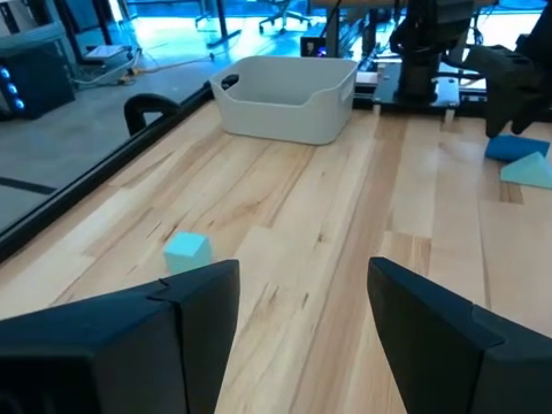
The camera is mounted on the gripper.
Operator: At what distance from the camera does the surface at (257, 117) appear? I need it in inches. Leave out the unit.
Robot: 20.9
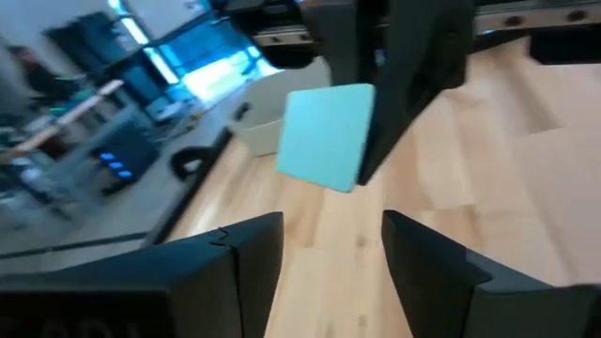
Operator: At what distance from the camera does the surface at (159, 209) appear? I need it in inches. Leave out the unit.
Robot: 94.2
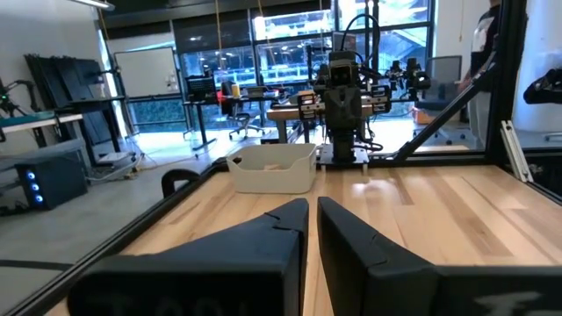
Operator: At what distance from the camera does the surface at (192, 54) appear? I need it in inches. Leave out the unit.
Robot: 174.8
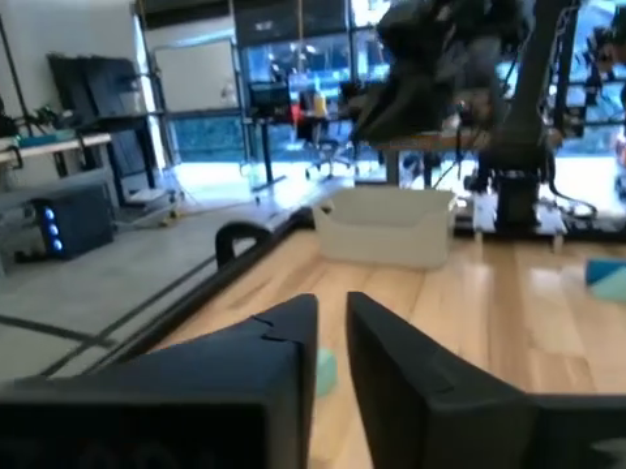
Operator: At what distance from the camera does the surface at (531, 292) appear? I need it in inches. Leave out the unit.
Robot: 19.9
